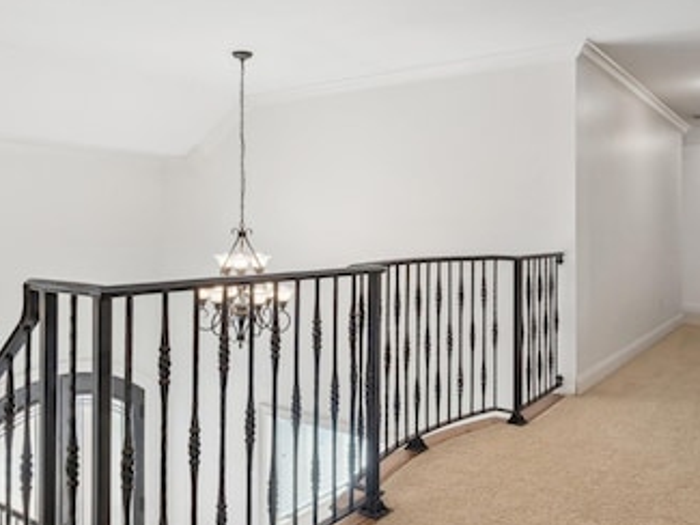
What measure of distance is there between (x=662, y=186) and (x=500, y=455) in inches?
176

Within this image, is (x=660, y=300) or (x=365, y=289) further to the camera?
(x=660, y=300)

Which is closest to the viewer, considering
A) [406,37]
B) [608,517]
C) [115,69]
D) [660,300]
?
[608,517]

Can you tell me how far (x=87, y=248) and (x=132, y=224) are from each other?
561mm

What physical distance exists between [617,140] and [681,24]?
135 centimetres

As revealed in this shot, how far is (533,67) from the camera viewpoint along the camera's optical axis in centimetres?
455

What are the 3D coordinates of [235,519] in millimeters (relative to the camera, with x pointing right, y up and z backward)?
(-1030, -2299, -6178)

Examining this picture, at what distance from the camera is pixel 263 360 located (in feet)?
21.0

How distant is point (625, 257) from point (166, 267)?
4440mm

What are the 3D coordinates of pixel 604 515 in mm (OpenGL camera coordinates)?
(952, -944, -2596)

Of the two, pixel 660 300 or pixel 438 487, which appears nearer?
pixel 438 487

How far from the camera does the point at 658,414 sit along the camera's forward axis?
157 inches

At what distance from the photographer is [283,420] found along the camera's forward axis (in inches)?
242

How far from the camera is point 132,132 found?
6105mm

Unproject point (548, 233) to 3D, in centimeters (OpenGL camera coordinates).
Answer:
(134, 20, -456)

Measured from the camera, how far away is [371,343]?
258 centimetres

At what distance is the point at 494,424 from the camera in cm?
374

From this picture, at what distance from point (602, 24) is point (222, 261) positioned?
2888mm

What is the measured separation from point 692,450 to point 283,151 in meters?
3.96

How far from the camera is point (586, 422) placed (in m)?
3.82

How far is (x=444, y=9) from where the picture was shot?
370 cm

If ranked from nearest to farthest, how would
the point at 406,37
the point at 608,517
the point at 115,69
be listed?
the point at 608,517
the point at 406,37
the point at 115,69

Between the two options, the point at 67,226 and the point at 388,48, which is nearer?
the point at 388,48
